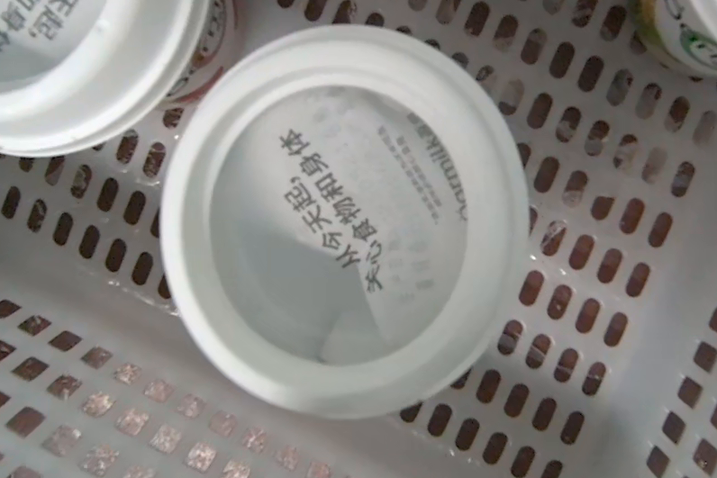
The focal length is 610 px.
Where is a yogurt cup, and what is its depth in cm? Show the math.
Pixel: (346, 193)
Opposite edges: (163, 218), (525, 227)
Apparent size = sqrt((525 - 163)^2 + (227 - 218)^2) = 362 px
Actual size ≈ 6.8 cm
Depth = focal length * actual size / apparent size = 610 * 6.8 / 362 = 11.5 cm
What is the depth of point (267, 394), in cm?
11.1
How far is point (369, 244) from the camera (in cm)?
11.6
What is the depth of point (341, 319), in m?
0.117
